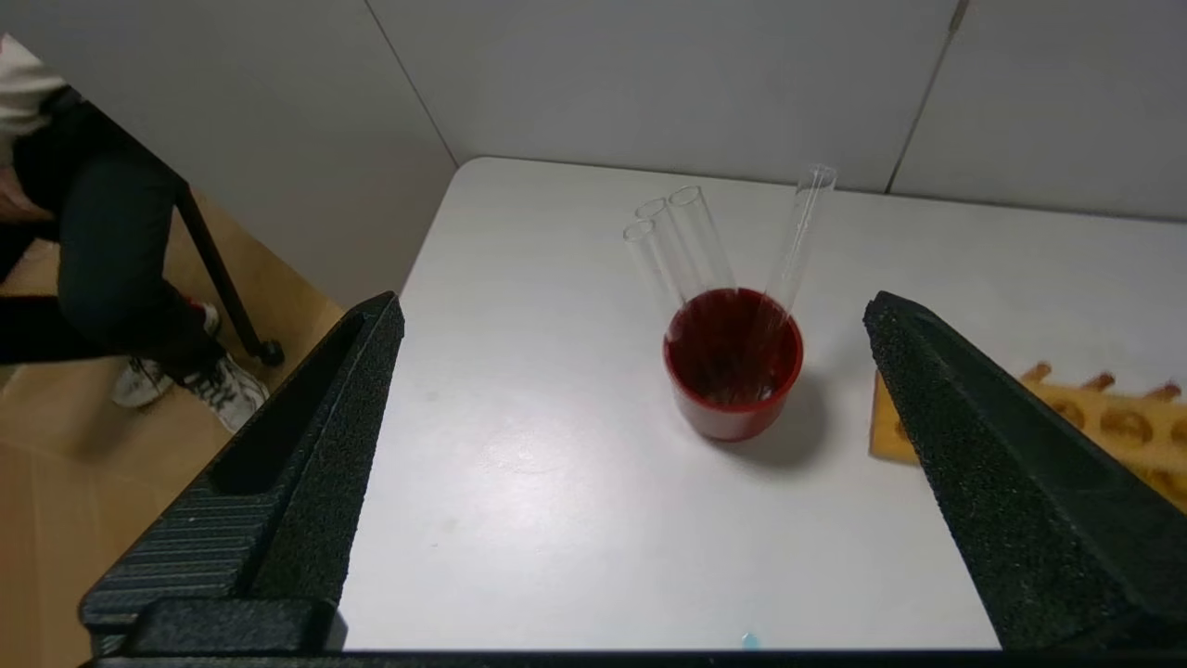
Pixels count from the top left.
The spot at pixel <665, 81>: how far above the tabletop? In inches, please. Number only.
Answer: 4
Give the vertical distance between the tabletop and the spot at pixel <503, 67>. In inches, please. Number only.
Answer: 4
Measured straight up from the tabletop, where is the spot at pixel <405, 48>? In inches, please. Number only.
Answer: 5
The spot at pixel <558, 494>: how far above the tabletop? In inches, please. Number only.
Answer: 0
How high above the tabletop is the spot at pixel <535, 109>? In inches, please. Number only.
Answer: 3
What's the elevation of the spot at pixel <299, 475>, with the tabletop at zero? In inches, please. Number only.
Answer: 14
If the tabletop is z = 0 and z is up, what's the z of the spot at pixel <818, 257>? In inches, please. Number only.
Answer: 0
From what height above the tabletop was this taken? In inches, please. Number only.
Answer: 17
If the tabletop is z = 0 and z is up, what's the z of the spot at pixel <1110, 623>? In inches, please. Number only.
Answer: 14
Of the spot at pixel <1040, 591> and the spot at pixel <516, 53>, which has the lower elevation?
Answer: spot at pixel <516, 53>
